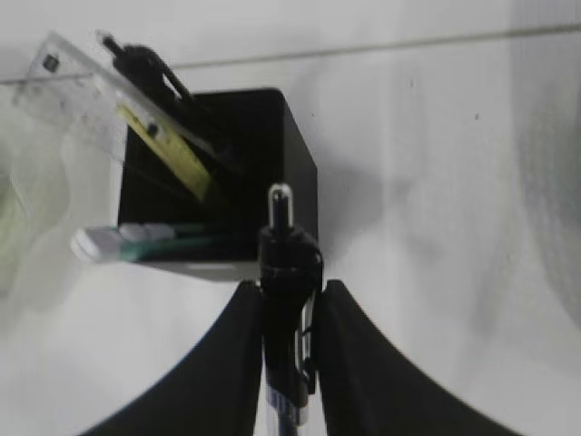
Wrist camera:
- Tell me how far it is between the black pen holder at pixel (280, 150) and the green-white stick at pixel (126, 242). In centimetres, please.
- 7.3 centimetres.
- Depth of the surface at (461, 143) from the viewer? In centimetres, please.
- 27.4 centimetres.
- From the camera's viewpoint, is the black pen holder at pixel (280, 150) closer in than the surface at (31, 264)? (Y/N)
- Y.
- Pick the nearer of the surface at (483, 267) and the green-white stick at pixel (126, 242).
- The green-white stick at pixel (126, 242).
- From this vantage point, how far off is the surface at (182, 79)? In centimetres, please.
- 32.7 centimetres.
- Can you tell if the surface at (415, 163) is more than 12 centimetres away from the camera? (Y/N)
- Y.
